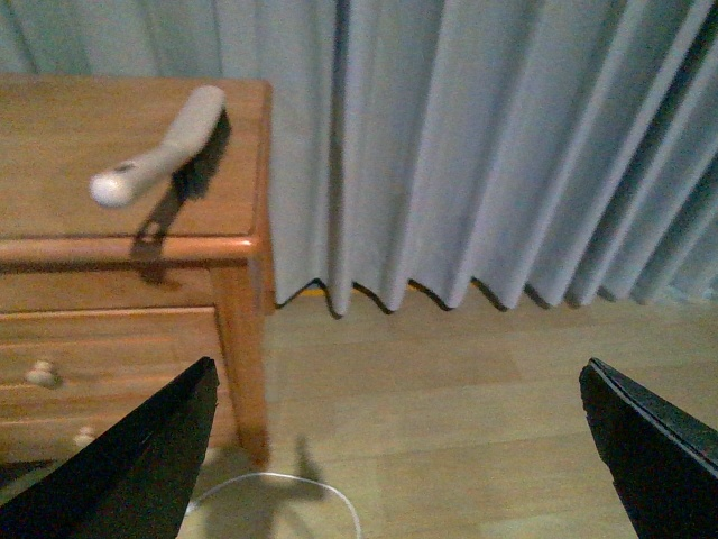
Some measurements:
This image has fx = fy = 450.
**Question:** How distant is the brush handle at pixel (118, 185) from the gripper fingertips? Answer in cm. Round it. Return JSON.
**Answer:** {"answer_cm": 26}

